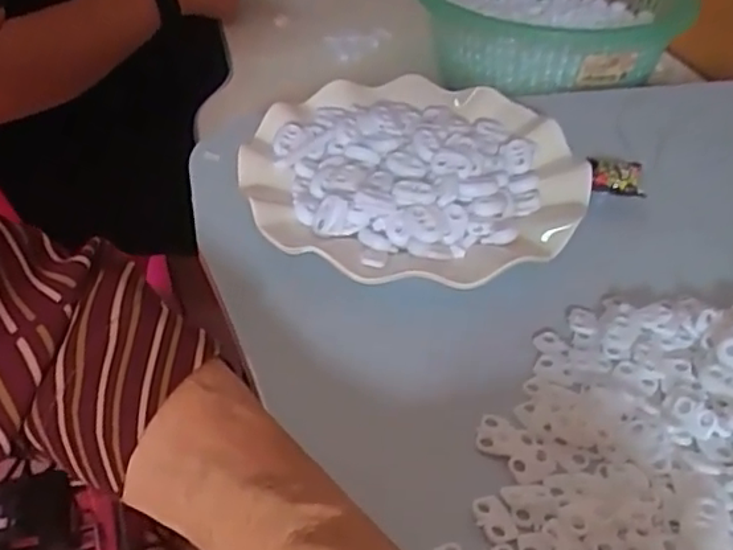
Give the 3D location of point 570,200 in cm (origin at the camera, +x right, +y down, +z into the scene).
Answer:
(10.4, -3.8, 37.9)

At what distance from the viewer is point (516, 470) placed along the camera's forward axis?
28.0cm

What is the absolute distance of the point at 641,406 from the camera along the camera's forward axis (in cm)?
29.5

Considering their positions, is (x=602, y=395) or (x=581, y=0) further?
(x=581, y=0)

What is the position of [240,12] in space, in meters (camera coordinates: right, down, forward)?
(-0.141, -0.294, 0.833)

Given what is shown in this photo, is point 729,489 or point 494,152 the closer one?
point 729,489

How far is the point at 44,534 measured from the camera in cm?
79.1

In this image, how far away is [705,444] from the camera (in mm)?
285

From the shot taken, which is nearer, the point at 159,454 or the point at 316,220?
the point at 159,454

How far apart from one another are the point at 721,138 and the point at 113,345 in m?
0.39

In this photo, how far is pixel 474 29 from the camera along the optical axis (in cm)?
59.4

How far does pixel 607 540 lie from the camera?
257mm

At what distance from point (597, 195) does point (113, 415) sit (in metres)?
0.28

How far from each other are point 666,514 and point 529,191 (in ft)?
0.59

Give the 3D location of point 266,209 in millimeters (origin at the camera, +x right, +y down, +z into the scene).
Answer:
(-49, -32, 367)

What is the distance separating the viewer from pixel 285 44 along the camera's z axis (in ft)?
2.60

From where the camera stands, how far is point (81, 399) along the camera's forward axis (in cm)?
26.3

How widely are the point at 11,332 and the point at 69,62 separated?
399 millimetres

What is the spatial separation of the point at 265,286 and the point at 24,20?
15.71 inches

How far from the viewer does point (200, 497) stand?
0.780 feet

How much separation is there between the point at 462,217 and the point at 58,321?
0.618 ft

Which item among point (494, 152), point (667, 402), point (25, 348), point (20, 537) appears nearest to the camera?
point (25, 348)

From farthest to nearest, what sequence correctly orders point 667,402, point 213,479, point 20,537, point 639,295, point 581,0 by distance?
point 20,537 → point 581,0 → point 639,295 → point 667,402 → point 213,479
